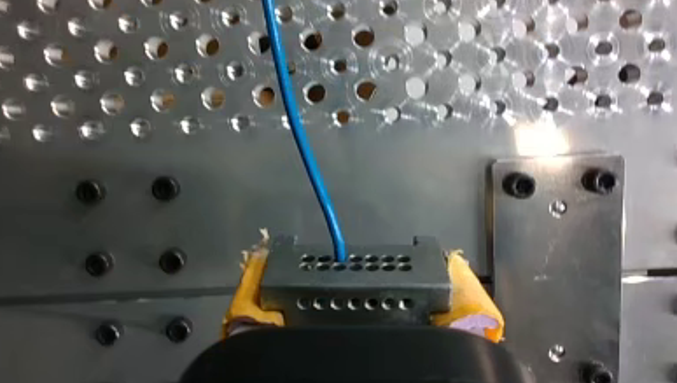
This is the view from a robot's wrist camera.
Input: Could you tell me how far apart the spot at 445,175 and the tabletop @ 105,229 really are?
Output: about 14.0 centimetres
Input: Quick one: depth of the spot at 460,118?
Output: about 20.5 centimetres
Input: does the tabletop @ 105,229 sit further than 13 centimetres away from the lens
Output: yes
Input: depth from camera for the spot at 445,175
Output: about 20.9 centimetres
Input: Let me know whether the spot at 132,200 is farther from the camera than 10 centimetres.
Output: yes
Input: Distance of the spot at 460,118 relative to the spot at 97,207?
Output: about 15.0 centimetres
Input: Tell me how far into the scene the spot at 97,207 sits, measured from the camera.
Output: about 21.6 centimetres
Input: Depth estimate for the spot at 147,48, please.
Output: about 20.7 centimetres
